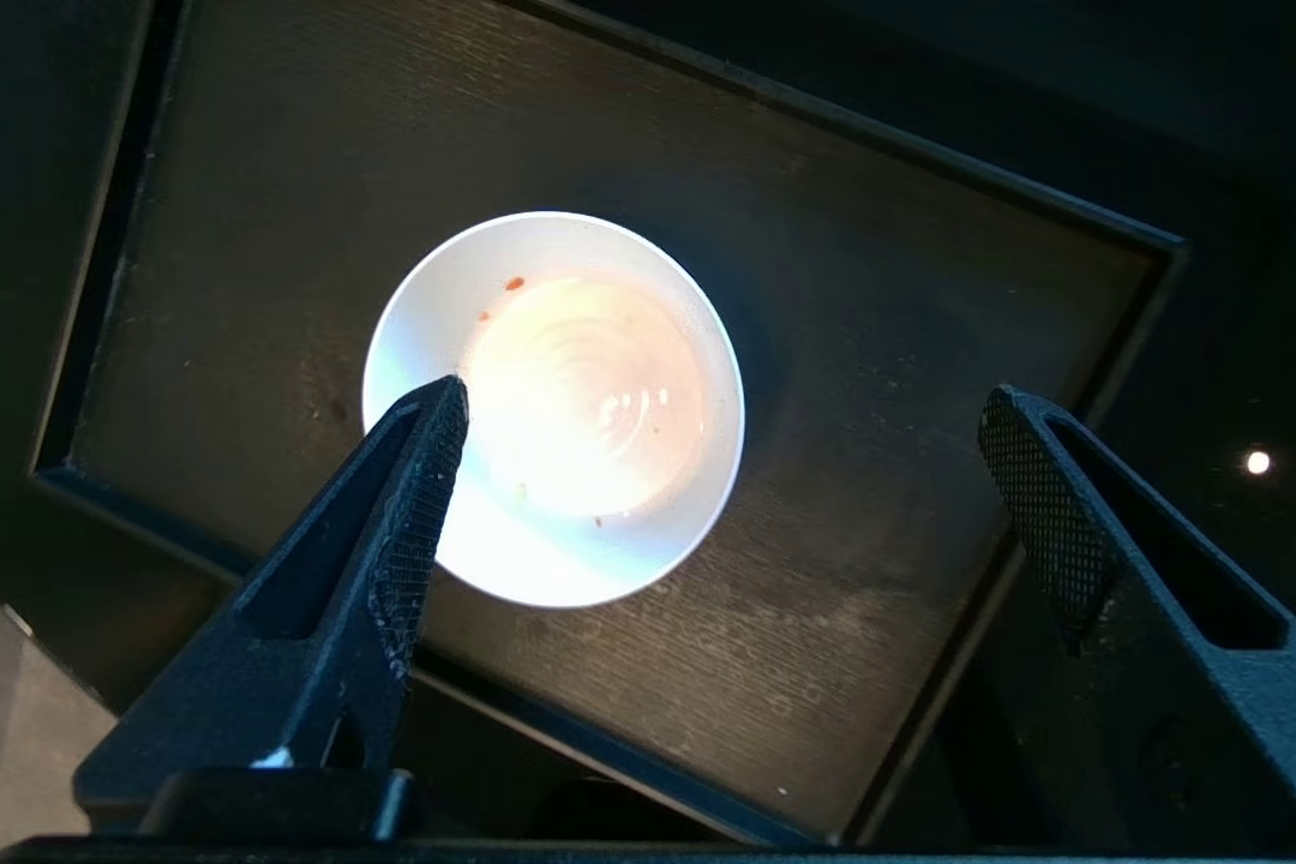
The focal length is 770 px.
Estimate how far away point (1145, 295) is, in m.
0.244
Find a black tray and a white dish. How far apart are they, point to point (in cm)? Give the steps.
Black tray: at (348, 127), depth: about 28.9 cm
White dish: at (546, 307), depth: about 27.9 cm
Offset across the image: about 10.4 cm
Depth offset = 28.9 - 27.9 = 1.0 cm
Distance = sqrt(offset across the image^2 + depth offset^2) = sqrt(10.4^2 + 1.0^2) = 10.4 cm
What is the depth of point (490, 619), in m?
0.305
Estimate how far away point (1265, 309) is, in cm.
24.4
